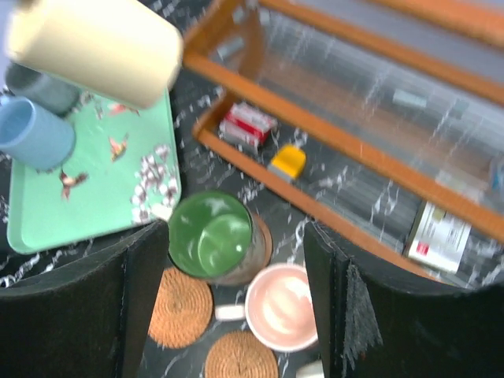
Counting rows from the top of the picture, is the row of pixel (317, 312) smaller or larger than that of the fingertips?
larger
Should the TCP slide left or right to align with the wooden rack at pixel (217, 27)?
left
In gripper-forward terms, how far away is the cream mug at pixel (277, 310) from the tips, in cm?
5.5
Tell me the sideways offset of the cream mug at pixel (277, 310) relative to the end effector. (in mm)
right: 42
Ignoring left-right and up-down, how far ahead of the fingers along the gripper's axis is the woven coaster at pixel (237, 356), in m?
0.009
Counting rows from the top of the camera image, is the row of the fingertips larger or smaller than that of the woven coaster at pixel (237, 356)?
smaller
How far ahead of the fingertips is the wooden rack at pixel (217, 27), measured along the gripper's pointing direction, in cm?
32.8
